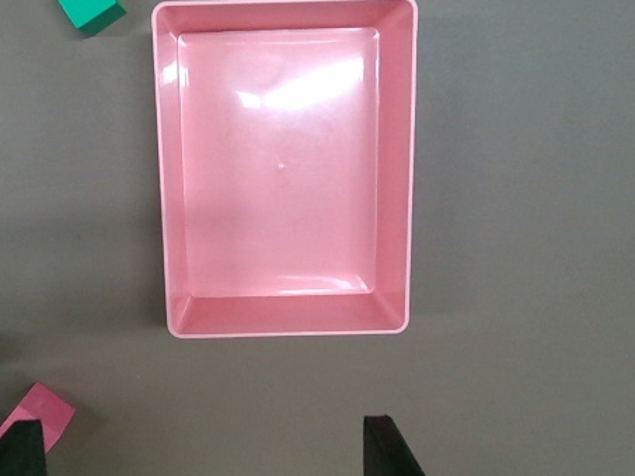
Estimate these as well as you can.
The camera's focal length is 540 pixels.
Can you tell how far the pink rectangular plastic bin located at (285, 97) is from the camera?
23.4 inches

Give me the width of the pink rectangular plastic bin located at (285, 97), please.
9.5 inches

